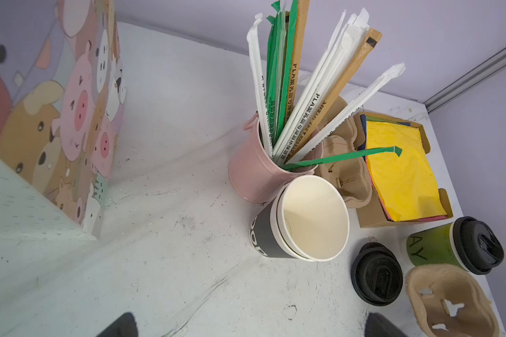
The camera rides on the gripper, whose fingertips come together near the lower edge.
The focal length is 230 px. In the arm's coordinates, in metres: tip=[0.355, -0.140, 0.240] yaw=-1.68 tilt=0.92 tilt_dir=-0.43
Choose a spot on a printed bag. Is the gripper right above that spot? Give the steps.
Printed bag: pixel (76, 114)
Going straight down, the gripper lands at: (187, 306)
Gap right in the picture ≈ -0.108 m
Gap up in the picture ≈ 0.121 m
Picture right, in the arm's axes = (cos(yaw), sin(yaw)) = (cos(-1.68), sin(-1.68)) = (-0.109, -0.994)
Picture up, in the arm's axes = (-sin(yaw), cos(yaw)) = (0.994, -0.109)
Move = gap right · picture right + gap up · picture up = -0.108 · (-0.109, -0.994) + 0.121 · (0.994, -0.109) = (0.132, 0.094) m
Target = tip + move = (0.355, -0.140) + (0.132, 0.094) = (0.487, -0.046) m
Length of the move = √(0.132² + 0.094²) = 0.162 m
Lined up (within 0.02 m)? 0.162 ≥ 0.02, so no
